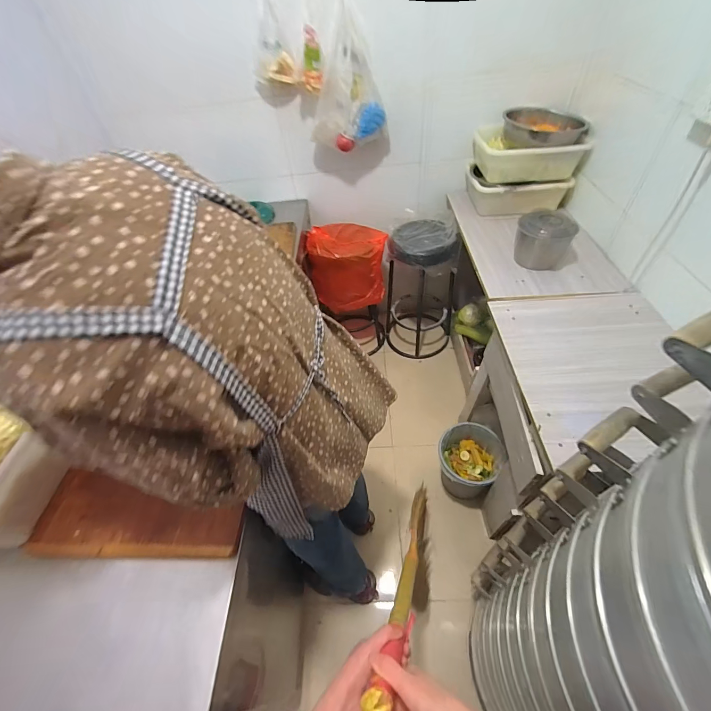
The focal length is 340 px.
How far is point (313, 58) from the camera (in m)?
1.240
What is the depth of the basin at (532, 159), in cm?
141.0
